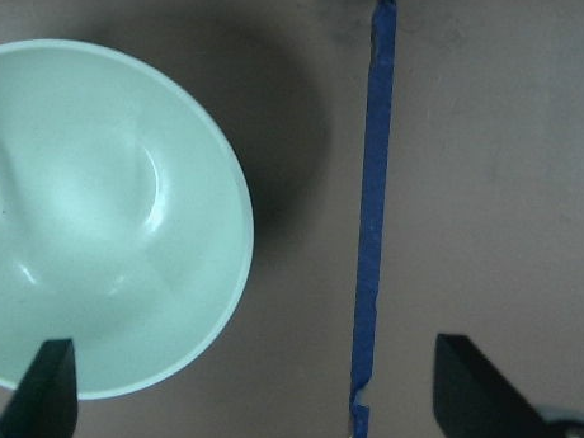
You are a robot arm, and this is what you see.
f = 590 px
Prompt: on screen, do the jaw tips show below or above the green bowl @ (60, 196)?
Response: The jaw tips appear below the green bowl @ (60, 196) in the picture.

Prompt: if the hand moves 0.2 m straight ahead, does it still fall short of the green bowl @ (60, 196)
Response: no

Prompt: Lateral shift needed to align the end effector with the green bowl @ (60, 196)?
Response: It's 78 mm left.

